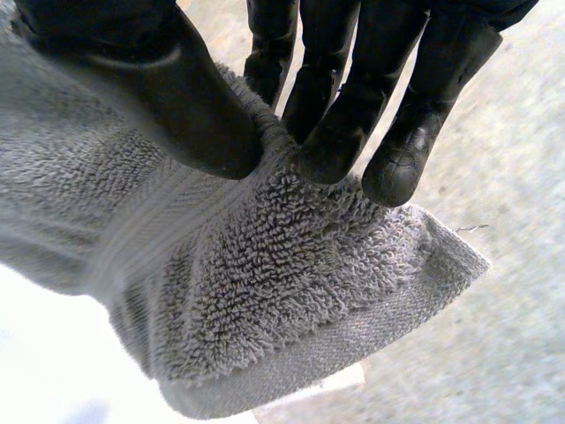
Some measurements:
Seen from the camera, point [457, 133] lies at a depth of 63.5 cm.
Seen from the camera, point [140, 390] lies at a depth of 57.6 cm.
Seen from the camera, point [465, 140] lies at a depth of 63.2 cm.
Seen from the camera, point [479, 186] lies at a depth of 62.8 cm.
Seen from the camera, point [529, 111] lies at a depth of 59.2 cm.
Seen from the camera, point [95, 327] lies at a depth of 58.3 cm.
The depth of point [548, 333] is 60.4 cm.
